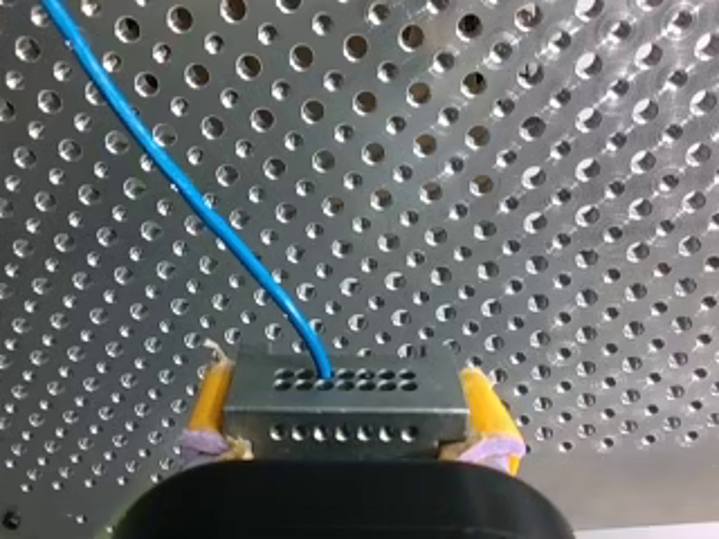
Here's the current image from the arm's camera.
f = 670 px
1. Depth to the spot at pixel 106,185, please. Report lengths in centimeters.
27.8 centimeters or so.
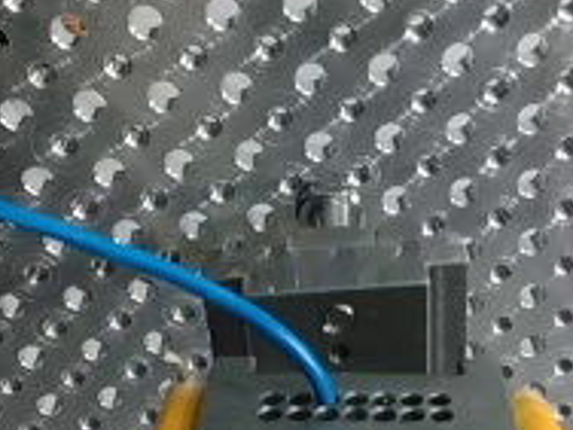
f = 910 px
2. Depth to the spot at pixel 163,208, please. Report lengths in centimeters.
26.9 centimeters or so.
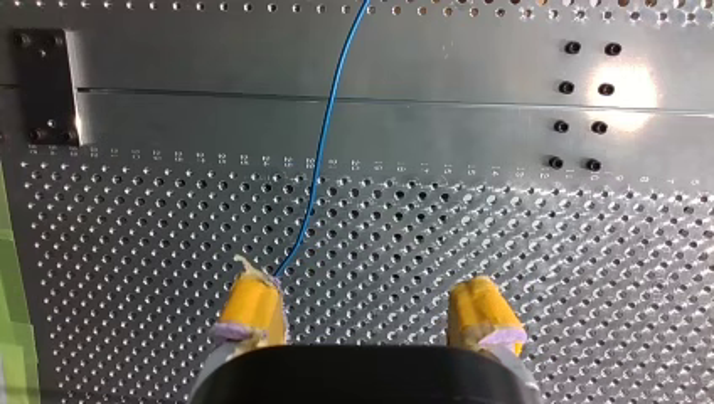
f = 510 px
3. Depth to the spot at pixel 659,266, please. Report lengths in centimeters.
43.9 centimeters or so.
